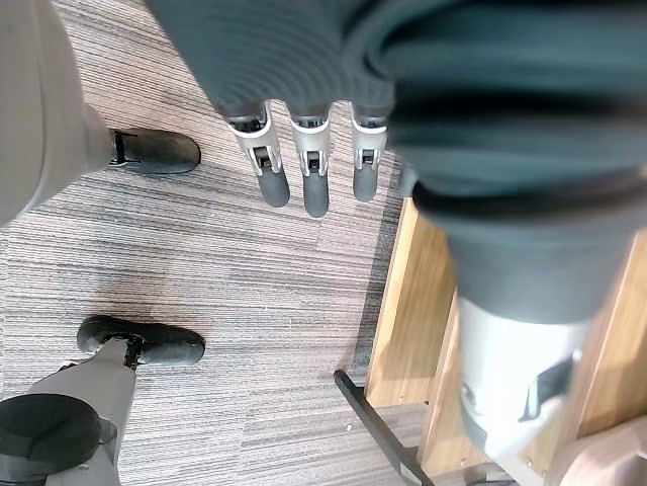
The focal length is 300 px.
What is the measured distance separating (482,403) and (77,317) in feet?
1.993

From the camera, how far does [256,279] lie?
58.8cm

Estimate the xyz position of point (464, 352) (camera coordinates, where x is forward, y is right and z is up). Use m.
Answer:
(0.074, 0.032, -0.024)

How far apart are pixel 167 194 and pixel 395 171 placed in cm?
44.4

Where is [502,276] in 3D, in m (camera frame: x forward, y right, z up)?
(0.060, 0.033, -0.005)

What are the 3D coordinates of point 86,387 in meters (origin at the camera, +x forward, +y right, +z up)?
(0.332, -0.266, -0.147)

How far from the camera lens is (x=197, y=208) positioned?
524 millimetres

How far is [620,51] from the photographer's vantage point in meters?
0.039

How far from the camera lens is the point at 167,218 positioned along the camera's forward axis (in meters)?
0.509

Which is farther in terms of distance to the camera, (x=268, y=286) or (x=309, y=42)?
(x=268, y=286)

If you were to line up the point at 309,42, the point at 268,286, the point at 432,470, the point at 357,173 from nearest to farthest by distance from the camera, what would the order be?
the point at 309,42, the point at 357,173, the point at 432,470, the point at 268,286

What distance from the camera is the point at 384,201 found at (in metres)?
0.666

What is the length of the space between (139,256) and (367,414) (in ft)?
1.607

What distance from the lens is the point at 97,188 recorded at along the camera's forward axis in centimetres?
46.6

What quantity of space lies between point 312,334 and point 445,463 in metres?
0.321

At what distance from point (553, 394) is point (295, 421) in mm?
721

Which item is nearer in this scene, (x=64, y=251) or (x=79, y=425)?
(x=79, y=425)

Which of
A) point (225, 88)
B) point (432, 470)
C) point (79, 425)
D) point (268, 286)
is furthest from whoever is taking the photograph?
point (268, 286)

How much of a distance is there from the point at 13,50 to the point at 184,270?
41.9cm

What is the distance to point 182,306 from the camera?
545mm

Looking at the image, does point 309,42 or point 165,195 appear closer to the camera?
point 309,42

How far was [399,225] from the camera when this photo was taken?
58.4 centimetres

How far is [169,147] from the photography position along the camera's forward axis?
46.9 centimetres
